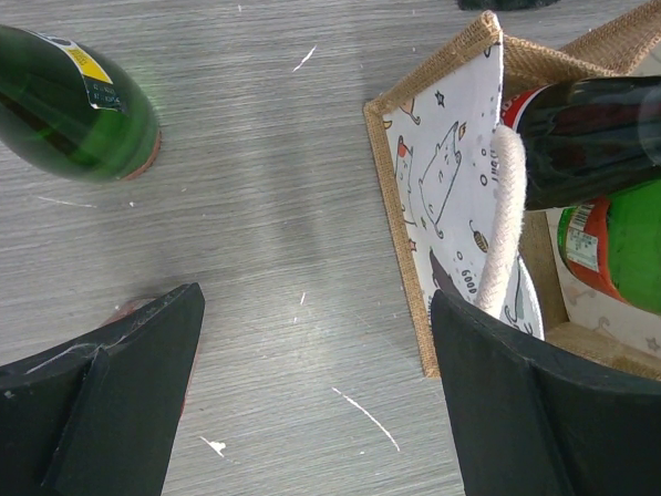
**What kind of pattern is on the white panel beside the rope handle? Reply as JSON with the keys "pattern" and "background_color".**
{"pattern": "cartoon drawings", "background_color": "white"}

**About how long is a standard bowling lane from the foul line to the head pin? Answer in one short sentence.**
A standard bowling lane is about 18 meters (60 feet) from the foul line to the head pin.

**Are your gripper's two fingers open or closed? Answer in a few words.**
Open, spread apart

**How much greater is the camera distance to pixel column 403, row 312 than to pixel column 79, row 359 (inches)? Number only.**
10.2

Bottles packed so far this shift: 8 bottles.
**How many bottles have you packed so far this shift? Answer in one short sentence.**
I have packed 8 bottles so far this shift.

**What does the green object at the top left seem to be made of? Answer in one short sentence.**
It seems to be made of glass.

